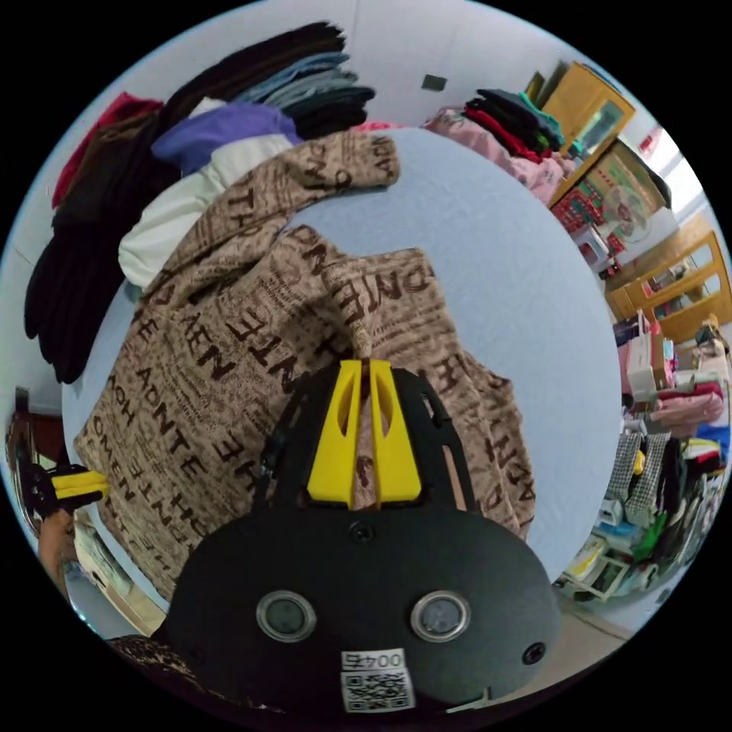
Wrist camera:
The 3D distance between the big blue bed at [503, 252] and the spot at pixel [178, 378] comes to 18.8 inches.
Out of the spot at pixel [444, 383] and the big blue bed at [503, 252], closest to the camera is the spot at pixel [444, 383].
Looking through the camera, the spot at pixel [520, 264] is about 10.3 inches away.
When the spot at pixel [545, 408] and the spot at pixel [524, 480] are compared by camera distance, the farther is the spot at pixel [545, 408].
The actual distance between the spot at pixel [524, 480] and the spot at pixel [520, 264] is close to 12.3 inches.
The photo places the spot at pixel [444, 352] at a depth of 8.5 inches.
